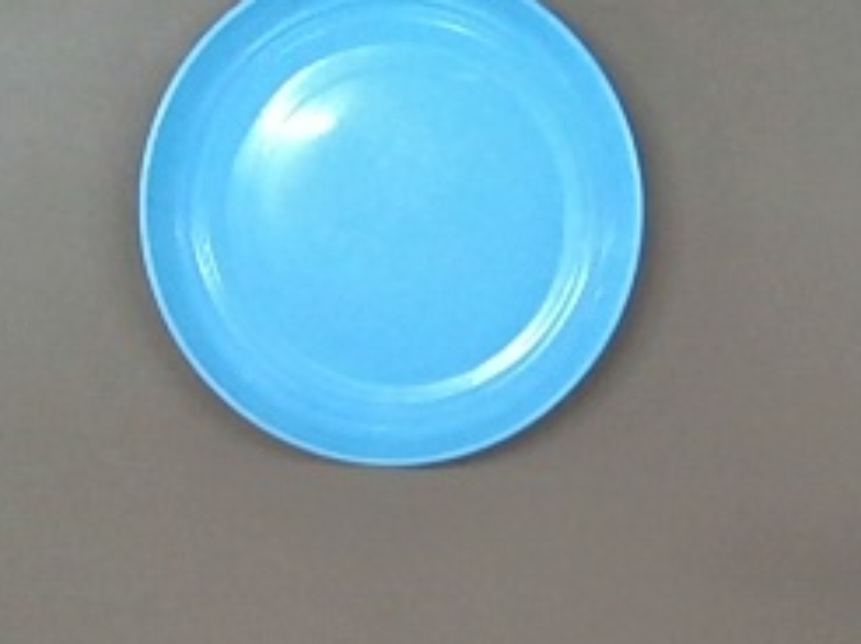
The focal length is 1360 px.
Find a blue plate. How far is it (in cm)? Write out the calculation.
Pixel: (393, 204)
Edge pixels: (141, 210), (642, 210)
Size in pixels = 642 - 141 = 501 px
Real size ~ 20.0 cm
Distance = focal length * real size / size in pixels = 1360 * 20.0 / 501 = 54.3 cm
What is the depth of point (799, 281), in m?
0.554
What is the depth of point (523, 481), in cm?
57.5
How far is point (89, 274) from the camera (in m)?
0.567
